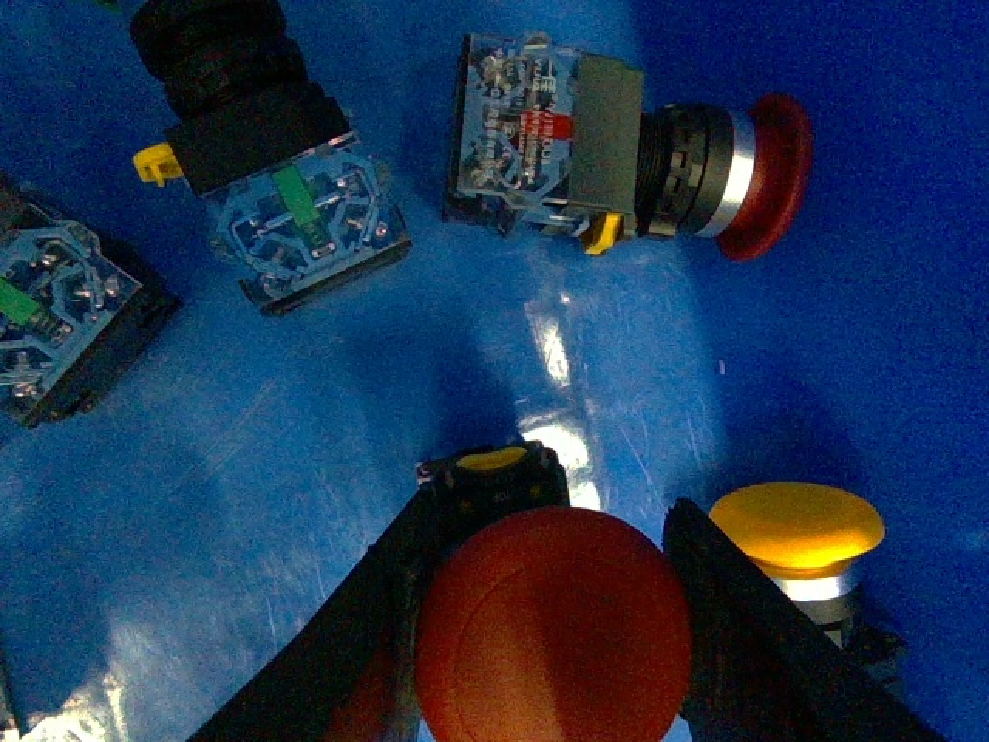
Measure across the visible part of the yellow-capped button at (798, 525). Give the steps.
True span ~ 2.3 cm
Edge pixels: (798, 483), (798, 577)
Span in the image = 577 - 483 = 94 px
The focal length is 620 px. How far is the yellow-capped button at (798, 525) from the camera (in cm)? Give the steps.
Distance = focal length * true span / span in the image = 620 * 2.3 / 94 = 15.2 cm
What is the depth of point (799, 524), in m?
0.142
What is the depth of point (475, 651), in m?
0.075
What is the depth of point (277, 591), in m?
0.143
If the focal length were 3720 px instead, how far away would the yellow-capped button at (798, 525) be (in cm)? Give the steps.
Distance = focal length * true span / span in the image = 3720 * 2.3 / 94 = 91.0 cm
